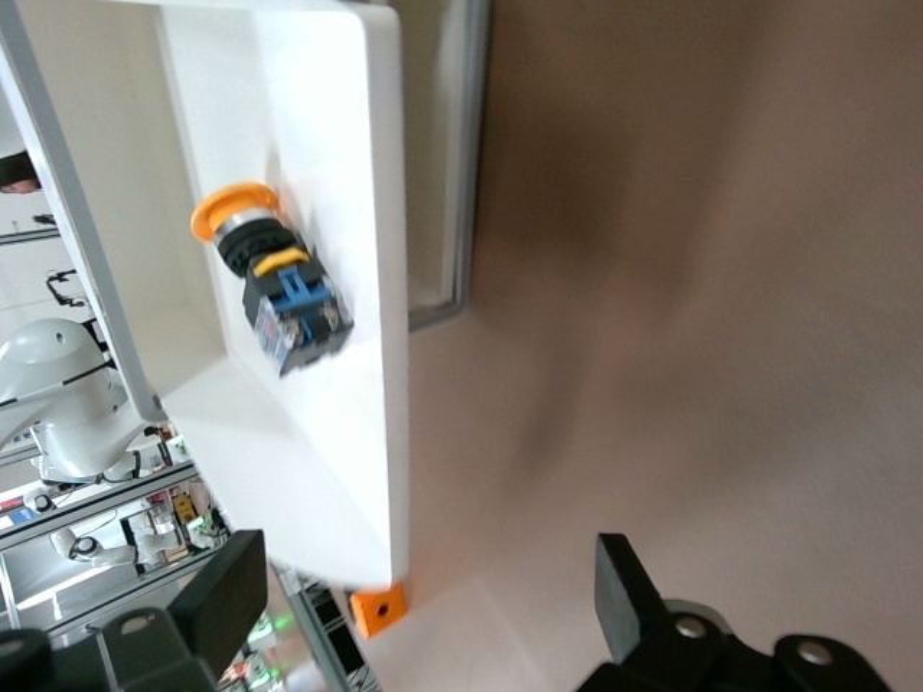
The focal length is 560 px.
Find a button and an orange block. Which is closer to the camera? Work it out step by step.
Button: pixel (274, 281), depth ≈ 25.7 cm
Orange block: pixel (378, 609), depth ≈ 88.1 cm
Compare the depths: 25.7 < 88.1
Closer: button
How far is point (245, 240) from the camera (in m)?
0.267
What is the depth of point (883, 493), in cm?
28.5
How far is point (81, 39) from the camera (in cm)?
30.1
